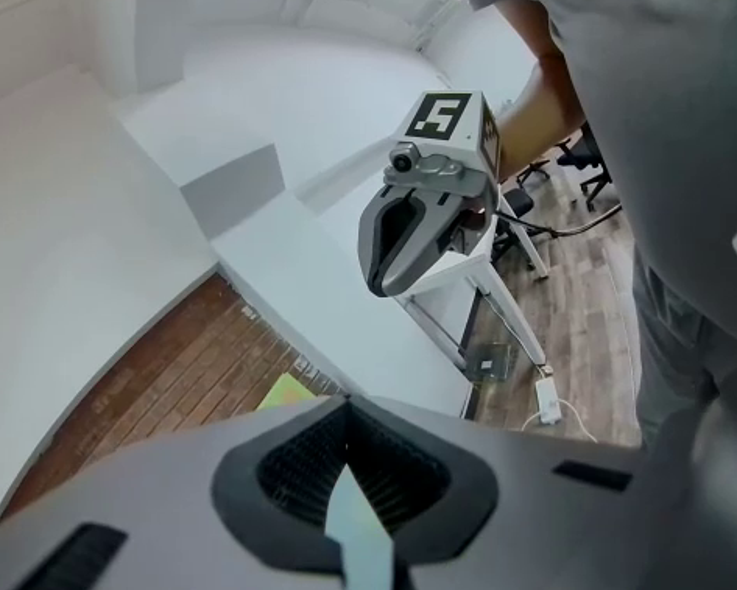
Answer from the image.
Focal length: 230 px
- Need to know how much deeper point (387,358) is than point (222,228). Report lengths in cm. No need to be exact.
- about 26cm
- Say which is nearer to the lens: point (519,271) or point (301,249).
- point (301,249)
- the depth at point (223,352) in cm? No need to be exact.
- about 78cm
- Give me the range from the camera to point (384,106). Report lengths in cm. No need to be exact.
- about 171cm
- Camera distance of point (338,333) in cm? No need to be exact.
- about 87cm
- Not the pixel distance, the real one: how far is point (223,352) from point (387,358) in cm? No need to be exact.
- about 65cm
